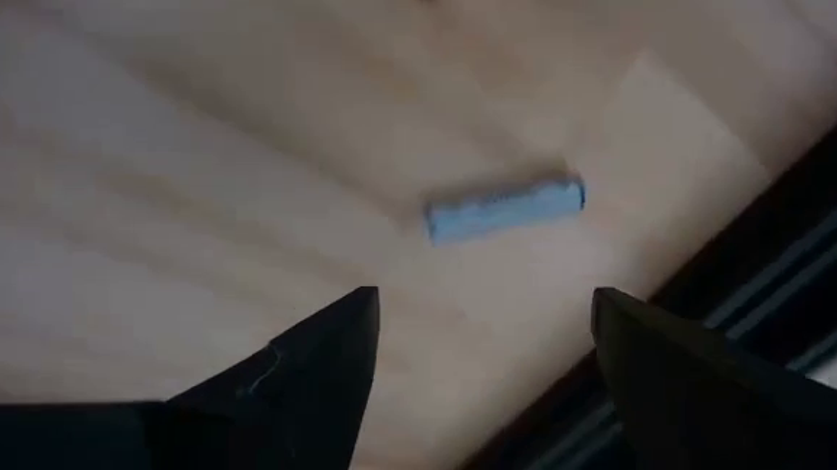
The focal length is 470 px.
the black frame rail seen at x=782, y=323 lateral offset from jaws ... Right 0.11 m.
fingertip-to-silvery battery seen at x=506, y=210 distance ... 0.04 m.
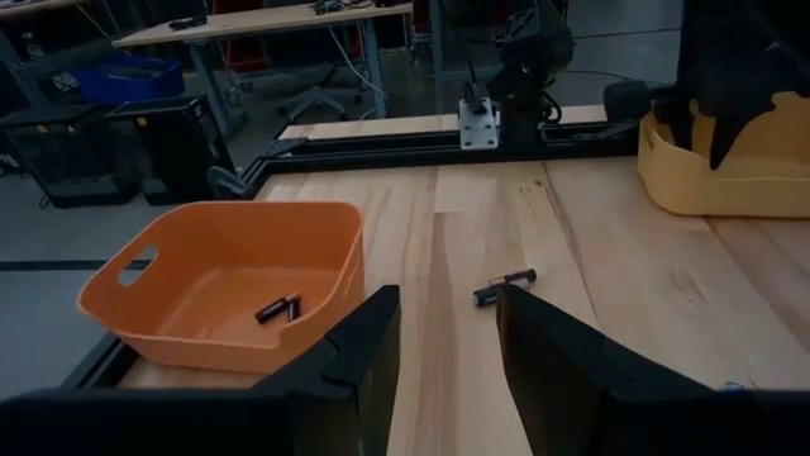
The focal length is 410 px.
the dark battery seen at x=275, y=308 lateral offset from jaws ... Left 0.13 m.
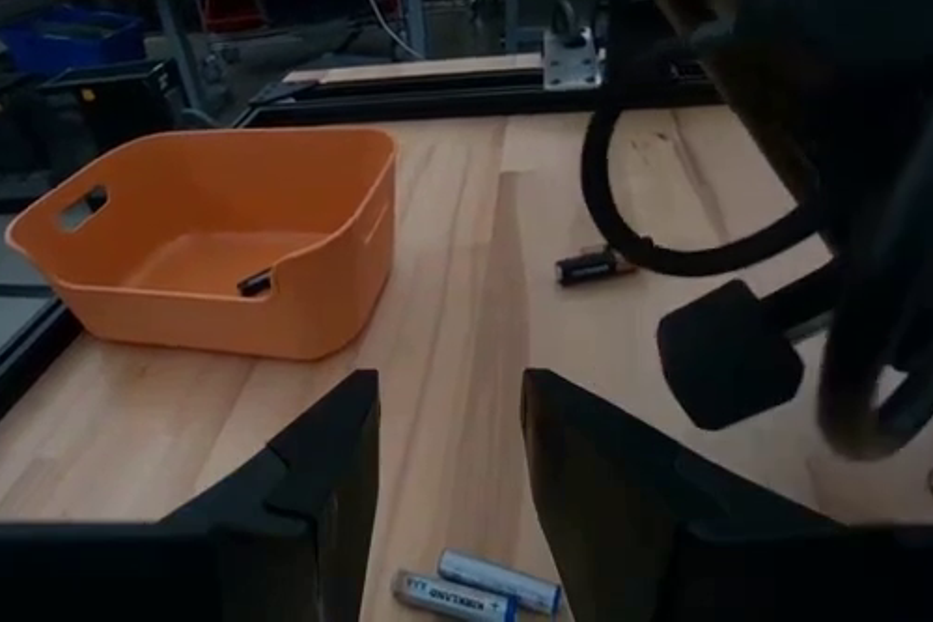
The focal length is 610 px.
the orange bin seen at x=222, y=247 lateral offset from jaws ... Left 0.13 m.
